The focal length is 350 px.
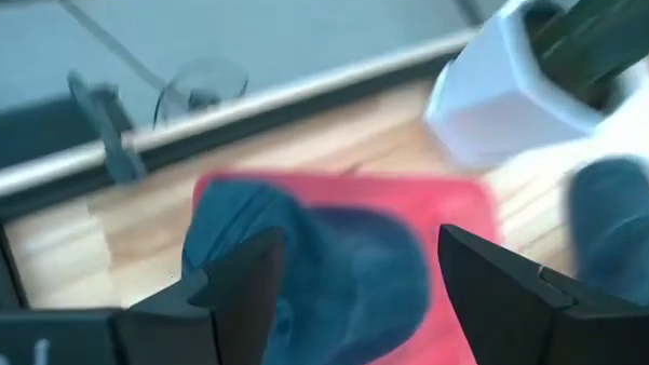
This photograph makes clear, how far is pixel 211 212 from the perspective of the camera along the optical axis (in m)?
0.229

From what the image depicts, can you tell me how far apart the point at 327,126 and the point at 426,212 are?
0.134 m

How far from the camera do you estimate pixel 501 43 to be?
0.283m

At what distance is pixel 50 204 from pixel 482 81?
1.230 ft

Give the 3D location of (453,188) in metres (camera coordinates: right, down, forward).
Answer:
(0.119, 0.005, 0.320)

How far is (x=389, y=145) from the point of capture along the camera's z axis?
381 mm

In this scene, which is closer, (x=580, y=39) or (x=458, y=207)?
(x=580, y=39)

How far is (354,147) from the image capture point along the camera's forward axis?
0.370 m

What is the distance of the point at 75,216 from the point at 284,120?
0.646 feet

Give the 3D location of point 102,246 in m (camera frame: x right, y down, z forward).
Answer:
(-0.183, 0.053, 0.288)

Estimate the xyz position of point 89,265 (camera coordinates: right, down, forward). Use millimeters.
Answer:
(-190, 67, 283)

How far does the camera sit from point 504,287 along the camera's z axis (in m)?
0.072

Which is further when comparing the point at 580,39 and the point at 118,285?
the point at 118,285

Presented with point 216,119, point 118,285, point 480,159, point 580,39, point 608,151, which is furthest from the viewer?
point 608,151

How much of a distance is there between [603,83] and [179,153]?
35.5 centimetres

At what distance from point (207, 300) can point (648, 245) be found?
0.457 meters

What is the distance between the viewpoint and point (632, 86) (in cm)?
29.6

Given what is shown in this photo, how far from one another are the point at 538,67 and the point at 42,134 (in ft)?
1.381

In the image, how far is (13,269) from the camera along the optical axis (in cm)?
26.8

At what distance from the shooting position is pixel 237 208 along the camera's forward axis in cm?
23.4

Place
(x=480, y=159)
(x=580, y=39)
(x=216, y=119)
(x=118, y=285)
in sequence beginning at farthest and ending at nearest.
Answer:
(x=480, y=159), (x=216, y=119), (x=118, y=285), (x=580, y=39)

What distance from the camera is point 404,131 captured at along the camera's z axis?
390 millimetres

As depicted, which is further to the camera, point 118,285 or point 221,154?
point 221,154
